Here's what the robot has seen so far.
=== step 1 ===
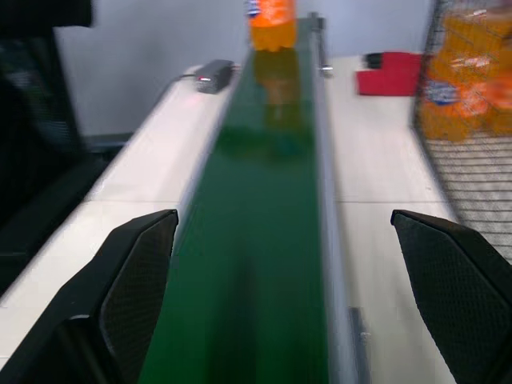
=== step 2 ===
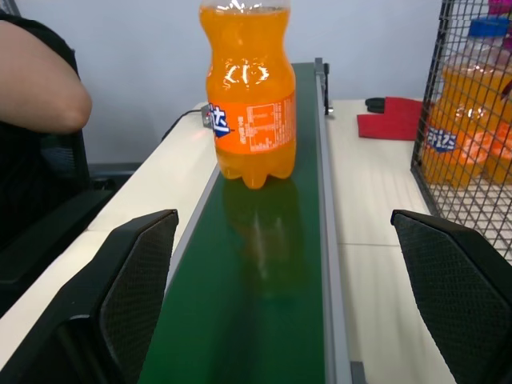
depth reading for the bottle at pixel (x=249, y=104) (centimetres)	21.6
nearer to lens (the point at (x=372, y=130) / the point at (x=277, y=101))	point at (x=277, y=101)
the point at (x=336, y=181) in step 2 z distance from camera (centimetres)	37.2
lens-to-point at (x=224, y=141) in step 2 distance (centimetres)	23.4
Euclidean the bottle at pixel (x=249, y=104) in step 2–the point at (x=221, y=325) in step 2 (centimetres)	14.1
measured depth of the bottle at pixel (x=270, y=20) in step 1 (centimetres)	41.9
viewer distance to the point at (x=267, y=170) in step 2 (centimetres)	23.6
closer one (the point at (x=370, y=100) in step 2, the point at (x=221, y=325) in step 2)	point at (x=221, y=325) in step 2
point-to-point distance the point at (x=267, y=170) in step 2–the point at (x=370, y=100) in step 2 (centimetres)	38.3
